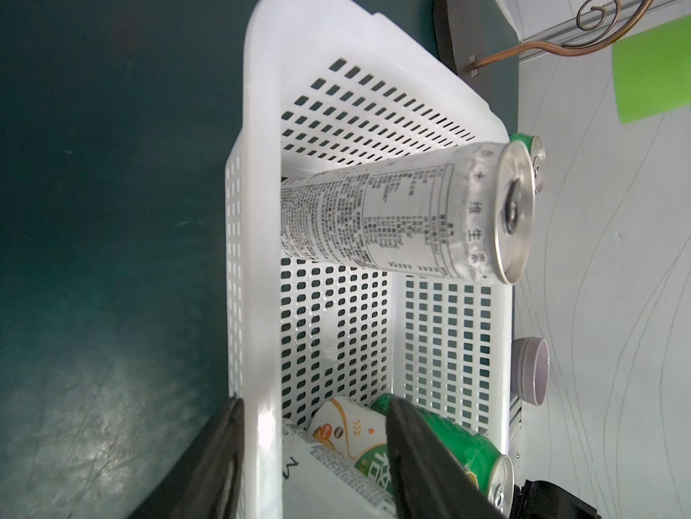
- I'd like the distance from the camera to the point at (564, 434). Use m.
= 0.689
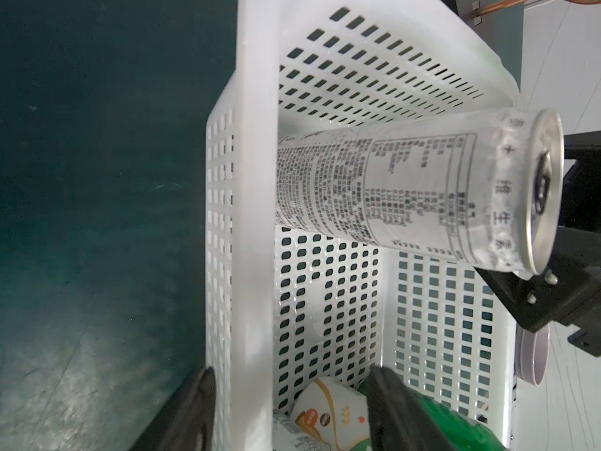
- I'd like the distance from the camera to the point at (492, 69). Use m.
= 0.190
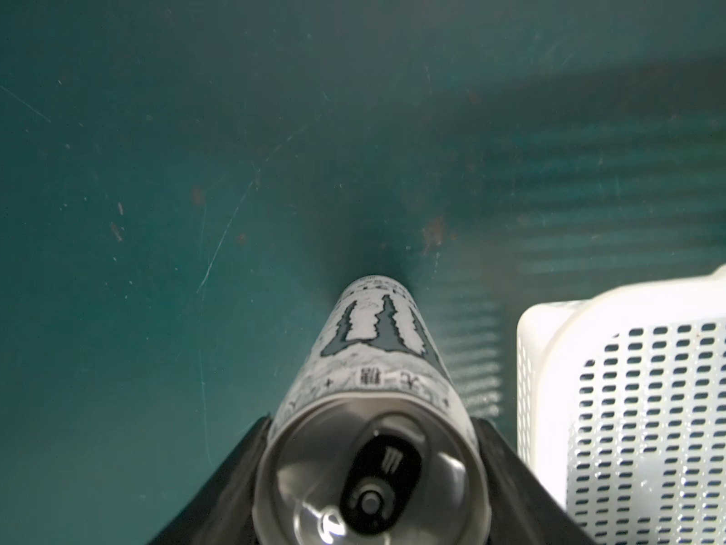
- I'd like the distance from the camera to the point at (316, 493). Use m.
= 0.074
